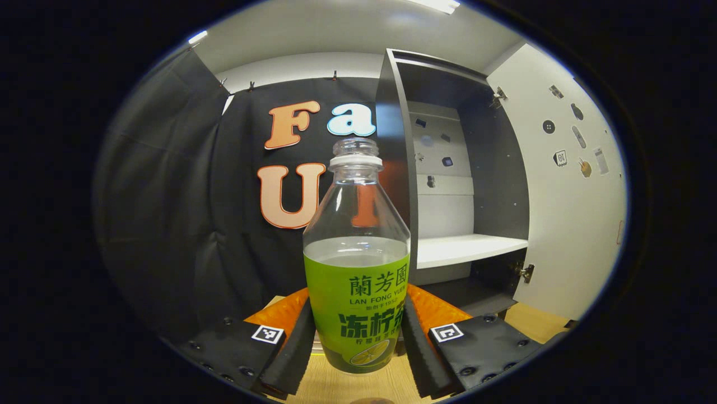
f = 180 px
The camera sees pixel x=458, y=134 at a depth of 23.7 in.
The camera sees pixel x=345, y=331 at a depth of 3.2 in.
The camera sees pixel x=387, y=82 at a depth of 15.3 in.
The camera sees pixel x=432, y=219 at a depth of 22.2 in.
The camera sees pixel x=402, y=209 at a depth of 13.2 in.
The camera sees pixel x=482, y=111 at a depth of 17.6 in.
